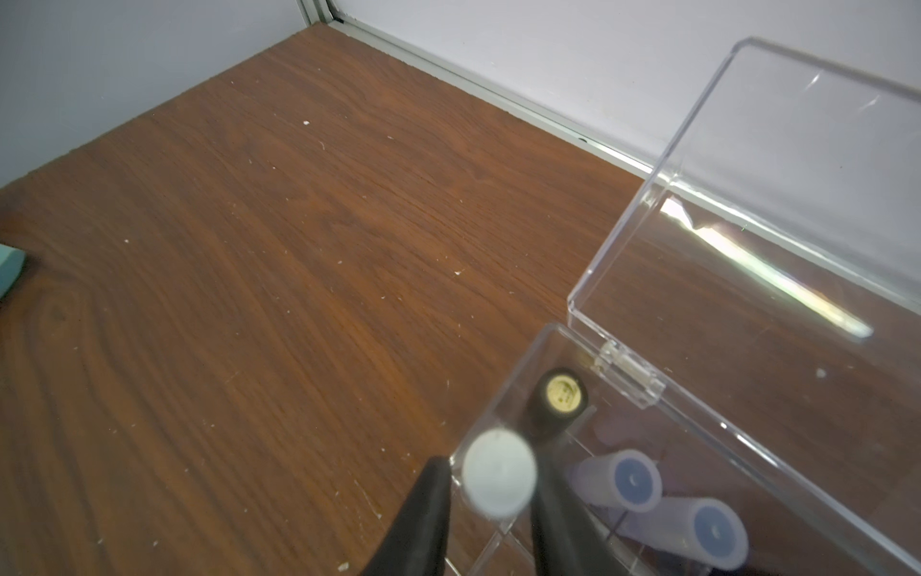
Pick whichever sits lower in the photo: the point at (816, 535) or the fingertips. the point at (816, 535)
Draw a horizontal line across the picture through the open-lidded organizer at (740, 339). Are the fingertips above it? no
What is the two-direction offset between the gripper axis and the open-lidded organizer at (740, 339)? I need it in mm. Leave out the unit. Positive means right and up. 183, -42
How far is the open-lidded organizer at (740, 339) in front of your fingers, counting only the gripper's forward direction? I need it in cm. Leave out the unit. 12.5
